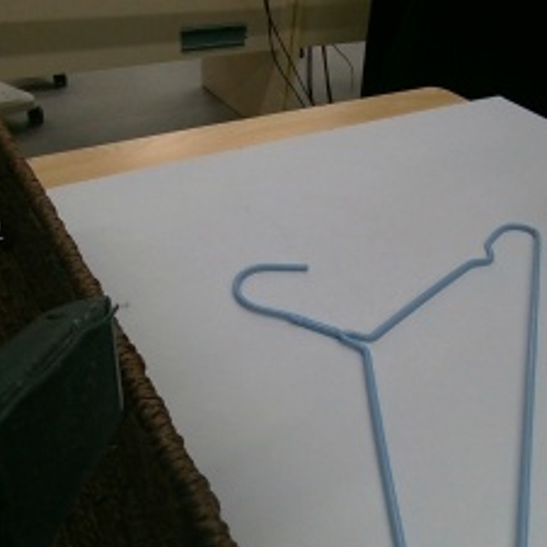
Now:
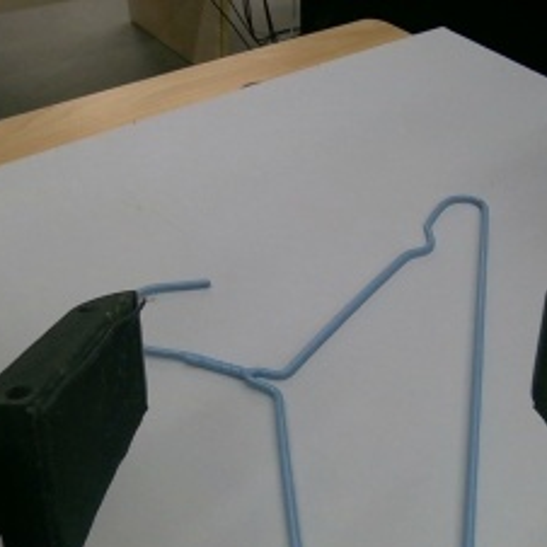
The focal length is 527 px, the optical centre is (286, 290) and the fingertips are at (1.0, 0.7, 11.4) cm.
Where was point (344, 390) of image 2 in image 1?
[421, 355]
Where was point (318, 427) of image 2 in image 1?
[400, 379]
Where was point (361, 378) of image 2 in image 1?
[435, 348]
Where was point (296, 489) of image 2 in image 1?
[383, 421]
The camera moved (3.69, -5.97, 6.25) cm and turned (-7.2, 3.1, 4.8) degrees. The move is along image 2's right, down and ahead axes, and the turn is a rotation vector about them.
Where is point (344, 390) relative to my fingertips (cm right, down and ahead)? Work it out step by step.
Match in image 1: (421, 355)
Lens distortion: small
With the camera's turn undone = (421, 355) rotated by (7.2, -3.1, -4.8) degrees = (392, 278)
Shift in y = 278 - 390 = -112 px
Pixels from centre = 278 - 290 = -12 px
Depth = (focal length × move down - pixels from centre × move ahead) / shift = (527 × (-5.97) - (-12) × 6.25) / (-112) = (-3146.19 - (-75)) / (-112) = -3071.19 / (-112) = 27.4 cm
Right of the camera = (x - centre x) × depth / focal length = (344 - 286) × 27.4 / 527 = 3.0 cm
Down from the camera = (y - centre y) × depth / focal length = (390 - 290) × 27.4 / 527 = 5.2 cm
From the fingertips = (right, down, depth) - fingertips = (3.0, 5.2, 27.4) - (1.0, 0.7, 11.4) = (2.0, 4.5, 16.0) cm
Is that point where the fingertips would close? no
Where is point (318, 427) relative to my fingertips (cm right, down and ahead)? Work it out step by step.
Match in image 1: (400, 379)
Lens distortion: small
With the camera's turn undone = (400, 379) rotated by (7.2, -3.1, -4.8) degrees = (373, 303)
Shift in y = 303 - 427 = -124 px
Pixels from centre = 303 - 290 = 13 px
Depth = (focal length × move down - pixels from centre × move ahead) / shift = (527 × (-5.97) - 13 × 6.25) / (-124) = (-3146.19 - 81.25) / (-124) = -3227.44 / (-124) = 26.0 cm
Right of the camera = (x - centre x) × depth / focal length = (318 - 286) × 26.0 / 527 = 1.6 cm
Down from the camera = (y - centre y) × depth / focal length = (427 - 290) × 26.0 / 527 = 6.8 cm
From the fingertips = (right, down, depth) - fingertips = (1.6, 6.8, 26.0) - (1.0, 0.7, 11.4) = (0.6, 6.1, 14.6) cm
Is that point where the fingertips would close? no
